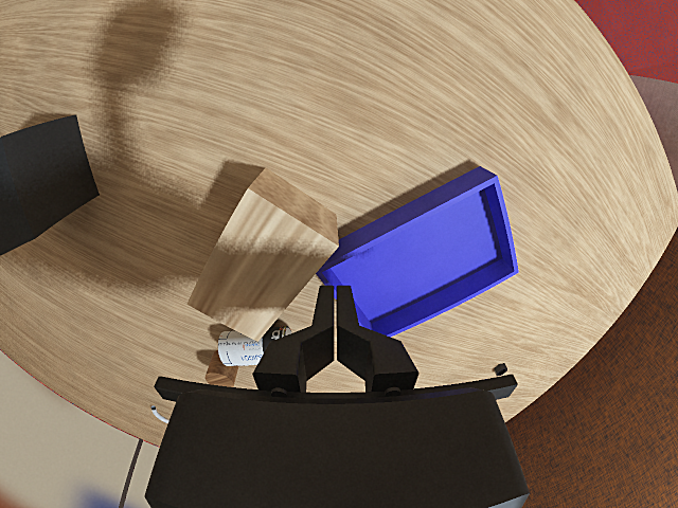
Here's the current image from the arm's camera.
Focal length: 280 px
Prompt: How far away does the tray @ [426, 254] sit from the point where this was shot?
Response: about 16.4 cm

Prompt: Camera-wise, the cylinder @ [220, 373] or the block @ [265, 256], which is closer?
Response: the block

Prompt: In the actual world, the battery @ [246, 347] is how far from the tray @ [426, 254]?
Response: about 13.1 cm

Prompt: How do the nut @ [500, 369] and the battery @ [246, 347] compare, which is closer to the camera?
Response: the battery

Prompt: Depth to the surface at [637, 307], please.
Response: about 25.3 cm

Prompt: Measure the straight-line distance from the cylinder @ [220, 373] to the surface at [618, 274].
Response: about 38.9 cm

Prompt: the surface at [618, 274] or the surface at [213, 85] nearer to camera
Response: the surface at [213, 85]

